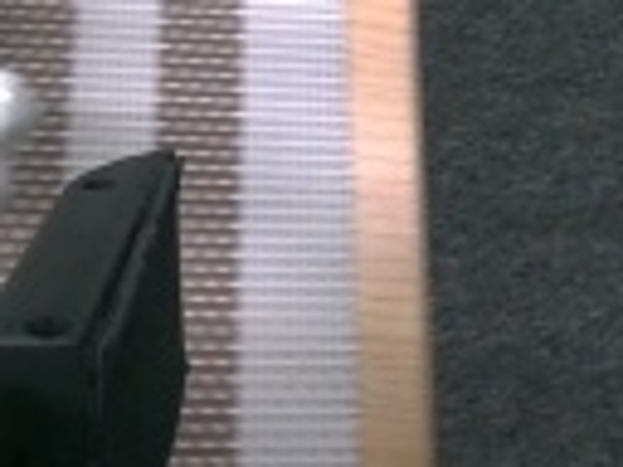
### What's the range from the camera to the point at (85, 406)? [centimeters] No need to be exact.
7cm

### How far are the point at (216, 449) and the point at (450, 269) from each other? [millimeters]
705mm

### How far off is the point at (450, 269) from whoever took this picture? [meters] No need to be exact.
0.82m

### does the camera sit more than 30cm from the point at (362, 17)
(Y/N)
N

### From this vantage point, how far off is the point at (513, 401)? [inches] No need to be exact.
31in

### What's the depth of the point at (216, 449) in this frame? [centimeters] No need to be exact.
13cm

